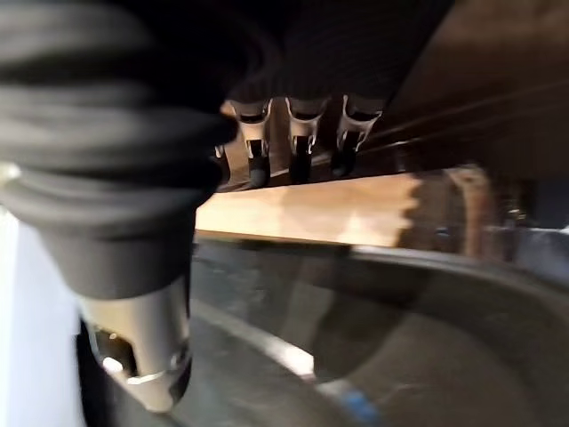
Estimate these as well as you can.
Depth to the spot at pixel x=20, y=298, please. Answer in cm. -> 20.8
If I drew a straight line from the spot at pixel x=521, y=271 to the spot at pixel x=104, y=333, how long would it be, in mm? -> 114
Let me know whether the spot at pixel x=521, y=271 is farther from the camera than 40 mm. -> yes
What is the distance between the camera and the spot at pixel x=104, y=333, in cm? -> 6.5
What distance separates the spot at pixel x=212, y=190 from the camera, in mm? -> 61
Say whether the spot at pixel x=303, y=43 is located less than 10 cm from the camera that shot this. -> yes
